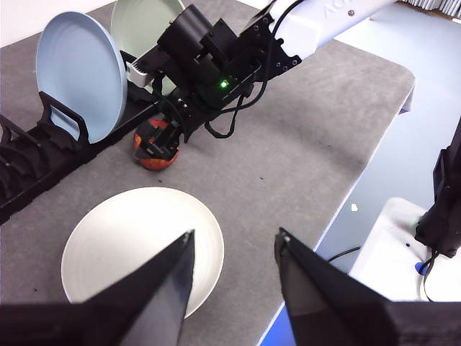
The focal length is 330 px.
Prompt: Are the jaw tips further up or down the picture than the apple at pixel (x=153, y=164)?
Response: Down.

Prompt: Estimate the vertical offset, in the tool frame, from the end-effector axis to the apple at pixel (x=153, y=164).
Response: Down 9.7 cm.

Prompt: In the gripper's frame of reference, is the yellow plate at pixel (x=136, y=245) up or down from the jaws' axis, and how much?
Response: Down 17.8 cm.

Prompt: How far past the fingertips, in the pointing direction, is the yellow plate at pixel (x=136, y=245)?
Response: 28.1 cm.

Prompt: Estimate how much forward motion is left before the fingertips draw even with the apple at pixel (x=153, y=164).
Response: 38.6 cm.

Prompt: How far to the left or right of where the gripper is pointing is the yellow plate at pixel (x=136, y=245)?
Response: Left 13.7 cm.

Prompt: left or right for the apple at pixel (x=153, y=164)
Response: Left.

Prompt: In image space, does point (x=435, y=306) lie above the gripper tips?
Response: No.

